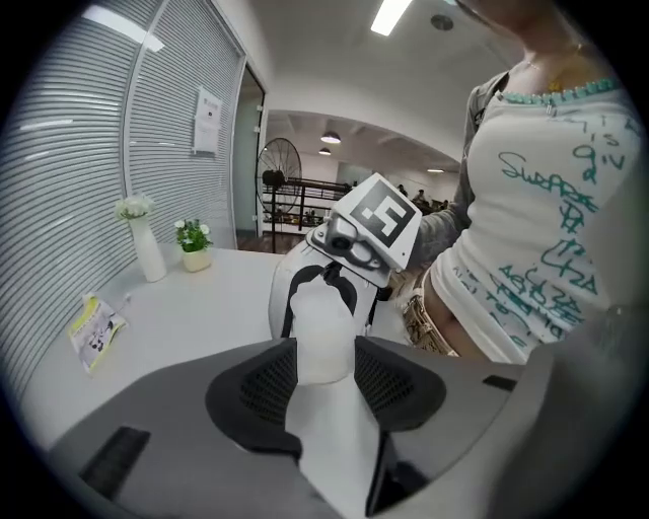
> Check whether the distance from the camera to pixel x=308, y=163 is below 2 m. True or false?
false
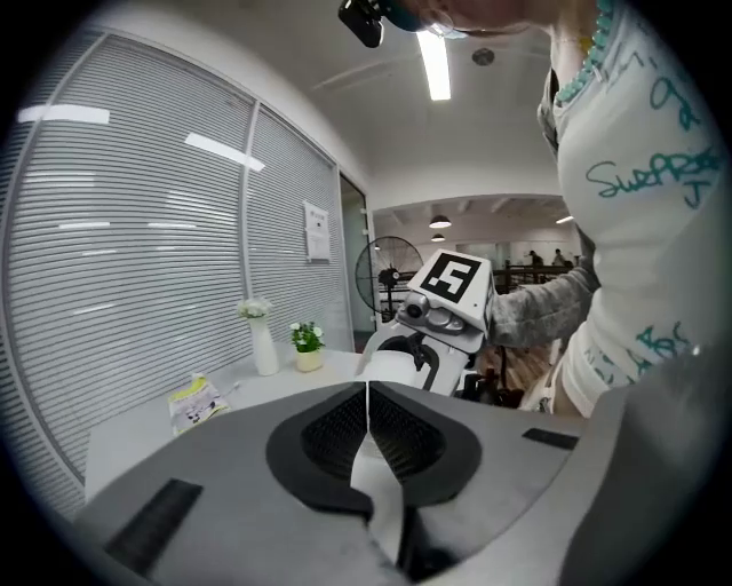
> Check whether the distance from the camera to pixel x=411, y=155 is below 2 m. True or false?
false
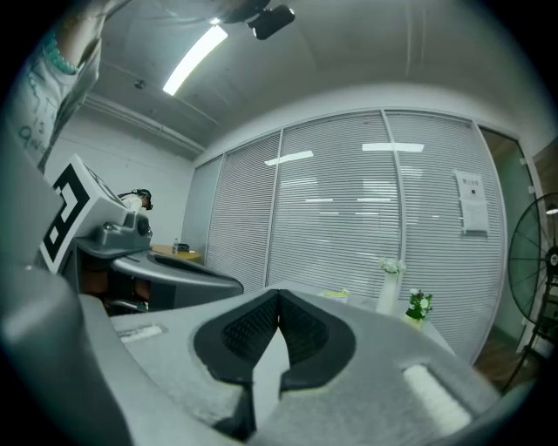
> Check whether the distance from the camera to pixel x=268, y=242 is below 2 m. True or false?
true
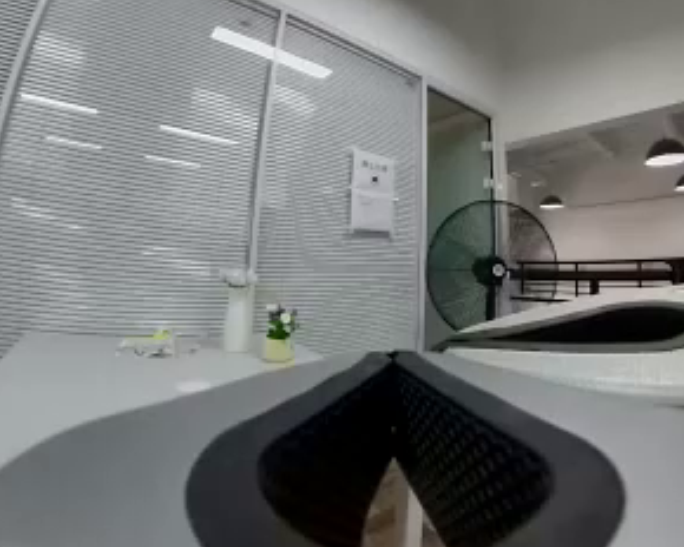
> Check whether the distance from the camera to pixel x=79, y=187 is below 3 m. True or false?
true
